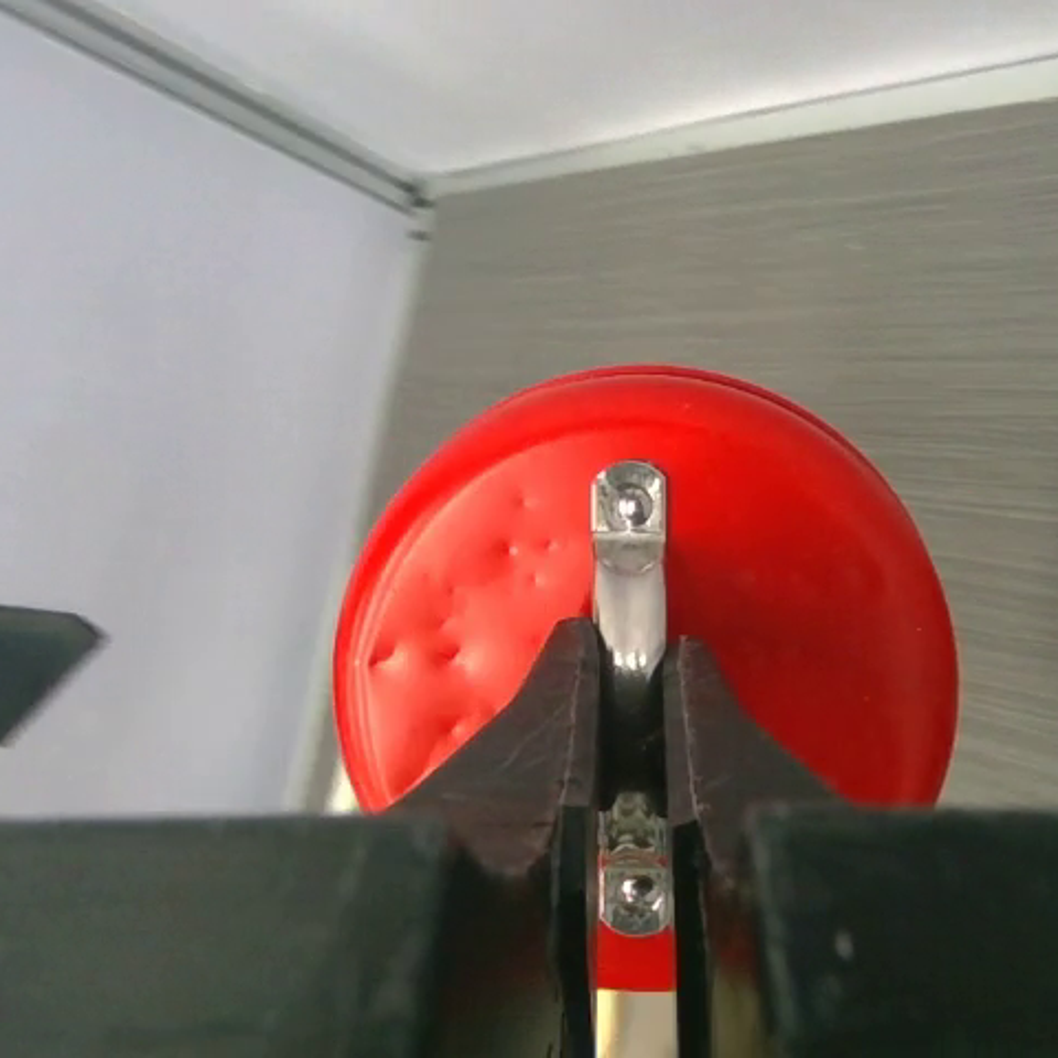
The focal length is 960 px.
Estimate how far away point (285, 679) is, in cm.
86.6
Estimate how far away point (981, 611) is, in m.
0.456
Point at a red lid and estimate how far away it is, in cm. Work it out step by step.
Pixel: (807, 596)
Edge pixels: (350, 591), (938, 584)
Span in the image = sqrt((938 - 350)**2 + (591 - 584)**2) = 588 px
Actual span ~ 9.7 cm
Distance from the camera = focal length * actual span / span in the image = 960 * 9.7 / 588 = 15.8 cm
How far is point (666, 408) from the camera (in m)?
0.152
